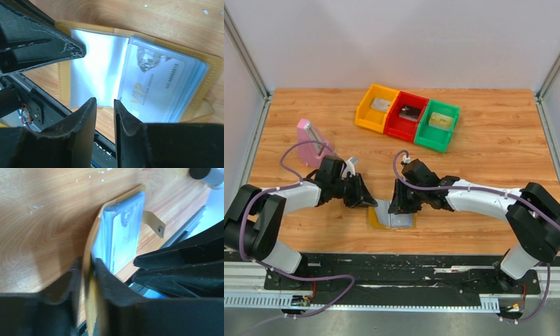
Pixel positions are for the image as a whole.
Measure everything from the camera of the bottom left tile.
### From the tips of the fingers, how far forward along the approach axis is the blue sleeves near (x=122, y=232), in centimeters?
5.0

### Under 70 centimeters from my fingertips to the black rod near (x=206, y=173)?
Yes.

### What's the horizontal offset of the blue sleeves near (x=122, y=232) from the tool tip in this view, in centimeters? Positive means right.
3.7

